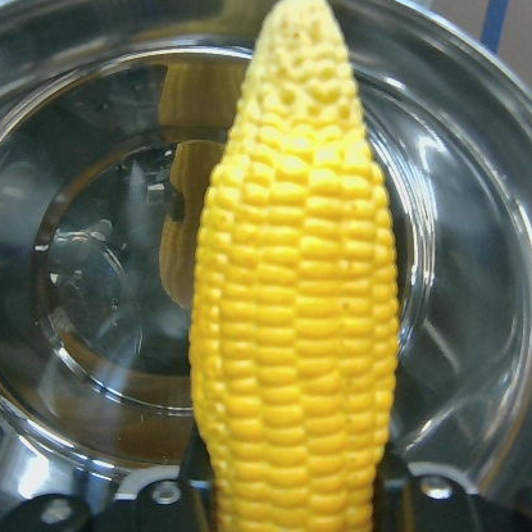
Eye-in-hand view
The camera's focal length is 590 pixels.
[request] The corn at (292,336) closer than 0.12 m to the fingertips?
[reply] Yes
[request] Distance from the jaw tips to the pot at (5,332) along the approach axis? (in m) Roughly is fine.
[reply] 0.09 m
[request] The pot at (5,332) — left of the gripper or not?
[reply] Yes
